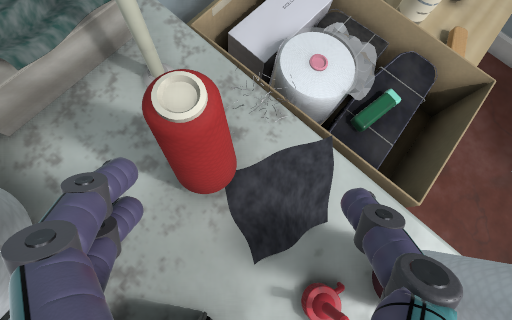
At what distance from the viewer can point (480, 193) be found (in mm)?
1138

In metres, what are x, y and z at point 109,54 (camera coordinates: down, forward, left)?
(-0.120, 0.303, 0.166)

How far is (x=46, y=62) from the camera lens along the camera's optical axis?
0.25 metres

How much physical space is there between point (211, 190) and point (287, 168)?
8.8 cm

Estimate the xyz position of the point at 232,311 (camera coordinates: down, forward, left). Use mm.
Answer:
(141, 249, 22)

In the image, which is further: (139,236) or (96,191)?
(139,236)

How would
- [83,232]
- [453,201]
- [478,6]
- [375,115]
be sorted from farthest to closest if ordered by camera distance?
[453,201] > [478,6] > [375,115] > [83,232]

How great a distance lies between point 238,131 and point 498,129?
1475 mm

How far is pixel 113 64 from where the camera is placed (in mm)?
304

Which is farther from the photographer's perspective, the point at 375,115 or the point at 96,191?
the point at 375,115

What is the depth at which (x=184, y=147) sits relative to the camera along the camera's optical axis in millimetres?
150

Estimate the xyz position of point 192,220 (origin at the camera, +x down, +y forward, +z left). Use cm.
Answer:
(6.0, 26.7, 6.3)

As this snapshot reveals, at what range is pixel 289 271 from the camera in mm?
263

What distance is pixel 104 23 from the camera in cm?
27.2

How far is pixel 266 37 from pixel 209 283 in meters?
0.40

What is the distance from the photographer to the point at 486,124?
4.044 feet

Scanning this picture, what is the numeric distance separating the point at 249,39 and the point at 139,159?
29.5 centimetres

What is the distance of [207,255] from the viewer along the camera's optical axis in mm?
260

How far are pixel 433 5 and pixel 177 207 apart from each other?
0.67 m

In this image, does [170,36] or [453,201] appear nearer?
[170,36]

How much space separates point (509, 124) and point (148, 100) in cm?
166.3

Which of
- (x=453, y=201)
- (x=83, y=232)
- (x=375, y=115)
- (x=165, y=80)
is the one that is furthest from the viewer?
(x=453, y=201)

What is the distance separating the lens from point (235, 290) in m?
0.25
